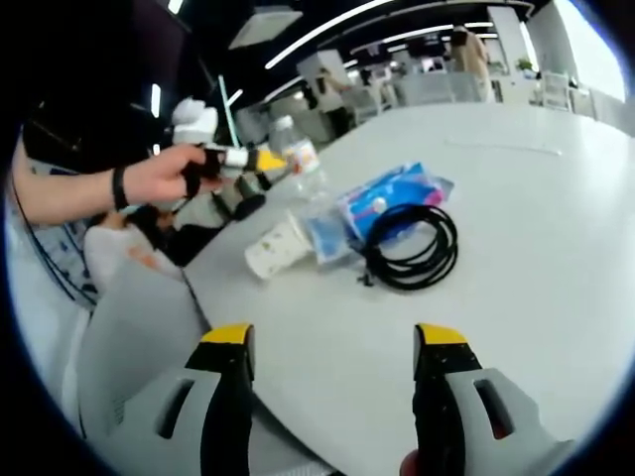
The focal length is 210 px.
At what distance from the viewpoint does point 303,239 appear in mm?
257

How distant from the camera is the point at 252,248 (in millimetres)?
265

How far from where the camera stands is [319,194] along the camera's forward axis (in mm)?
422

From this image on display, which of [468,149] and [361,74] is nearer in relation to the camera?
[468,149]

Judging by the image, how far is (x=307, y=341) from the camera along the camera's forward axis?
18.8 cm

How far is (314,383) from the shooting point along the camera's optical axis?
5.88 inches

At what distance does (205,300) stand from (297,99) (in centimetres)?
401.3

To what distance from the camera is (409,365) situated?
132 millimetres

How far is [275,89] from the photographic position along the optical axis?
10.827 ft

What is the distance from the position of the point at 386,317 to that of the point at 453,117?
714 millimetres

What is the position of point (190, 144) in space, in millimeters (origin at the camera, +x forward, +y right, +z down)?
(232, -193, -125)

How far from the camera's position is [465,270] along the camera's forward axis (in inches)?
6.80

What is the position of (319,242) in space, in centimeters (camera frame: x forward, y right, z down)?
(27.1, -0.9, 1.2)

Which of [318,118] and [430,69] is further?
[318,118]

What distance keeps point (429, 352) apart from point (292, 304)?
0.601 feet

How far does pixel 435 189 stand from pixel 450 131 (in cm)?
35.4

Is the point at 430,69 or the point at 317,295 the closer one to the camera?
the point at 317,295

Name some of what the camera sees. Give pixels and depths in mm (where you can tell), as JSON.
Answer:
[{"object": "seated person", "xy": [119, 248]}, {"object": "paper cup", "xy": [278, 248], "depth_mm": 256}]
